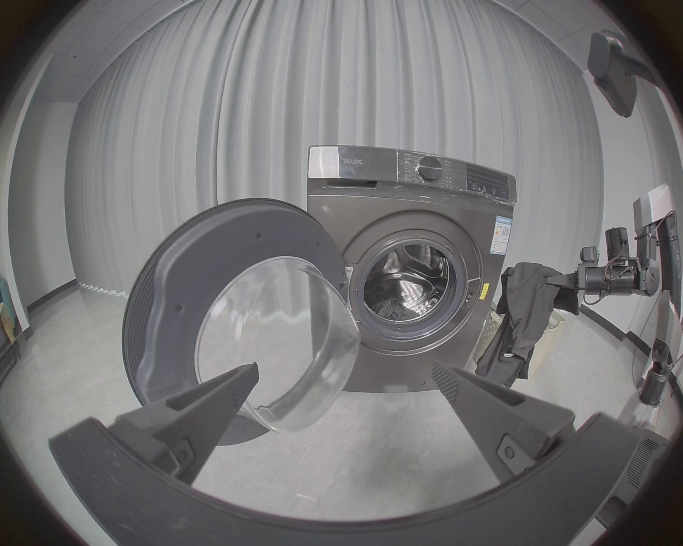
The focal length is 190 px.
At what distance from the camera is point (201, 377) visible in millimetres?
183

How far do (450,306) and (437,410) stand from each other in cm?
44.3

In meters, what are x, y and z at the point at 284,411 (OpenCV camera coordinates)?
(-0.116, 0.286, 0.314)

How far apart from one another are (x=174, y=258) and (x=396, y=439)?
0.759 metres

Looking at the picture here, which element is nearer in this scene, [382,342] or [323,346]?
[323,346]

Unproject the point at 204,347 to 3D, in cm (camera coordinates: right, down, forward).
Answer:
(-16.6, 9.2, 18.5)

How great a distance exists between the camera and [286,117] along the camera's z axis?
2.495 feet

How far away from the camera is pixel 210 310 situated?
0.622 feet

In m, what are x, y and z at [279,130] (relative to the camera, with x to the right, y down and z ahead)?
(-0.319, -0.731, 0.786)

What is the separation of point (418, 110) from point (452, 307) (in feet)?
3.352

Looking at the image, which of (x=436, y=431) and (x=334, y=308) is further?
(x=436, y=431)

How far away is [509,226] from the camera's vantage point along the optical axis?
0.421m

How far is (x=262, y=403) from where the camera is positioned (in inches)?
11.79

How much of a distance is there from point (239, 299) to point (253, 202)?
13.1 cm

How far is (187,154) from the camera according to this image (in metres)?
0.789

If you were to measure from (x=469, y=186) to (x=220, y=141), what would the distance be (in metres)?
1.176

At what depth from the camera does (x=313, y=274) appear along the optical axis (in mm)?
340

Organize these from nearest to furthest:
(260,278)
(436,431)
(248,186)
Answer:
(260,278)
(436,431)
(248,186)

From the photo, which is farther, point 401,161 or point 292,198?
point 292,198

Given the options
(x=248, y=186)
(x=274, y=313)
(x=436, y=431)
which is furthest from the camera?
(x=248, y=186)

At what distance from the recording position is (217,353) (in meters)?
0.199

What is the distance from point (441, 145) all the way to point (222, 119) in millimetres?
1204

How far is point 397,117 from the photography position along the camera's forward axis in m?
0.753
